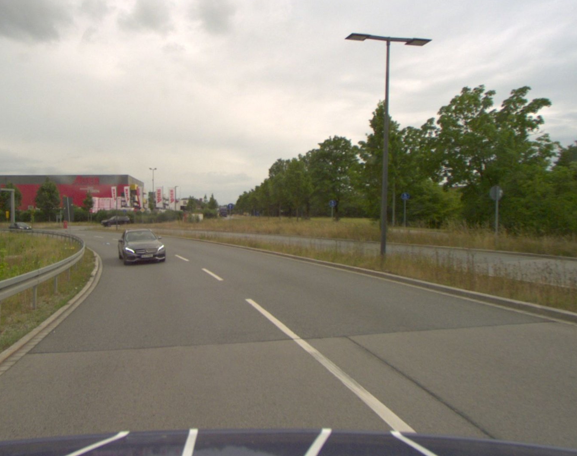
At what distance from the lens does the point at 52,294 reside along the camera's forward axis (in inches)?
356

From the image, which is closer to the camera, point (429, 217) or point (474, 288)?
point (474, 288)

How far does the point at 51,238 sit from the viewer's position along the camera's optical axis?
2899 centimetres

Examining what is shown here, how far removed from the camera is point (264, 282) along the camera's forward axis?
36.0ft

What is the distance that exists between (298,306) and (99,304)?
455cm

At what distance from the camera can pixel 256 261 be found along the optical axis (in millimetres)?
15465

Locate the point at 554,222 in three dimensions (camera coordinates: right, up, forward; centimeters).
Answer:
(1146, 24, 2127)

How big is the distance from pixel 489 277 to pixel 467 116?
663 inches

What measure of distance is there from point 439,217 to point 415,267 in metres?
26.1

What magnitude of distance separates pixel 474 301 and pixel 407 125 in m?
35.4

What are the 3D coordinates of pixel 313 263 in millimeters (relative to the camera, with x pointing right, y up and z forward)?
(679, -1264, 14394)

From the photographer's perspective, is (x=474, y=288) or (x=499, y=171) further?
(x=499, y=171)

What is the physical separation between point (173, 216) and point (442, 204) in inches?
1924

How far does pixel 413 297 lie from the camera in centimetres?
876

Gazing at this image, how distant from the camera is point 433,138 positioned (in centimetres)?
2527

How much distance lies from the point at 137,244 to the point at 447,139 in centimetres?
1905

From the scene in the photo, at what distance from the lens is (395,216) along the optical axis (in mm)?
37742

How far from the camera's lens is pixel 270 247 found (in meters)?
20.0

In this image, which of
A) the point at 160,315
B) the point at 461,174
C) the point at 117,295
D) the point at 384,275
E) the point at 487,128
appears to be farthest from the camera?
the point at 461,174

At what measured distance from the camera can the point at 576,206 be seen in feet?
69.1

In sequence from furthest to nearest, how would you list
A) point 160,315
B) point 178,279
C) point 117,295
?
point 178,279 > point 117,295 > point 160,315

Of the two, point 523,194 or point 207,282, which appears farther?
point 523,194

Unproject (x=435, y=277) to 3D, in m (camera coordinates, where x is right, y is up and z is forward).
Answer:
(3.18, -1.15, 10.19)
